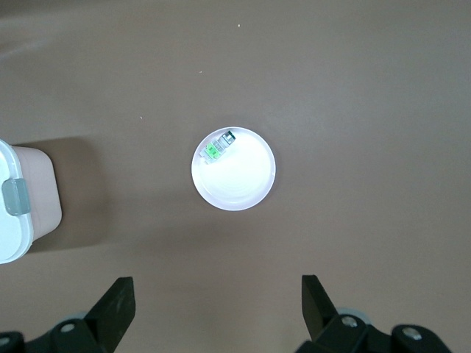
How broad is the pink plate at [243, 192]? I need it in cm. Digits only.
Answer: 18.7
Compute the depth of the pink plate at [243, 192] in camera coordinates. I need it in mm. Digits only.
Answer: 646
